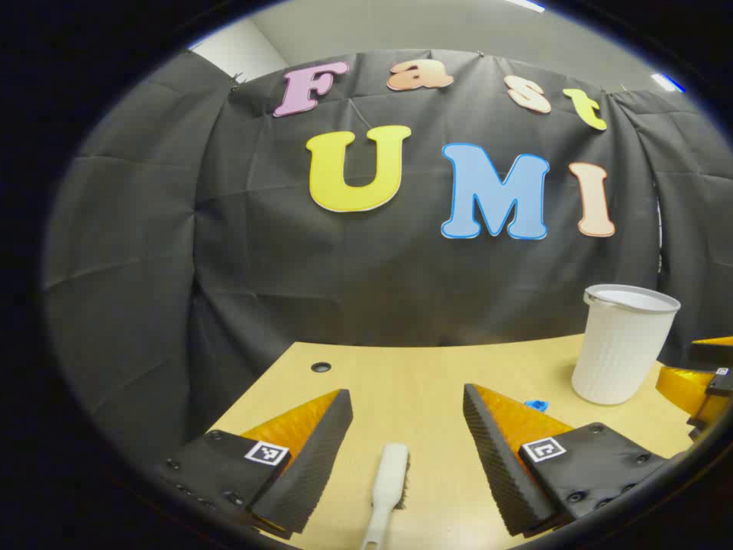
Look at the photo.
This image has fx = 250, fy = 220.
Q: The pale wooden worktop at pixel x=420, y=367 is less than 30 centimetres from camera, true? Return a boolean.
A: false
Q: Taking depth into account, what's the distance between the spot at x=427, y=116 and the pale wooden worktop at pixel x=420, y=367 (centimetres)? No need to be exact.
A: 83 centimetres
Q: Where along the depth axis is the spot at x=580, y=199, counting from the camera (centimetres)? No need to be exact.
A: 49 centimetres
Q: Is the spot at x=303, y=105 nearer than 30 centimetres to the camera or not? Return a boolean.
A: false
Q: how far away is the spot at x=580, y=199 from the spot at x=303, y=105
In centimetres, please. No need to be exact.
A: 98 centimetres
Q: What is the depth value of the spot at x=427, y=116 (centimetres)? No need to be exact.
A: 58 centimetres
Q: Give me the range from the camera to the spot at x=282, y=151. In centimetres, please. No need to be exact.
A: 68 centimetres
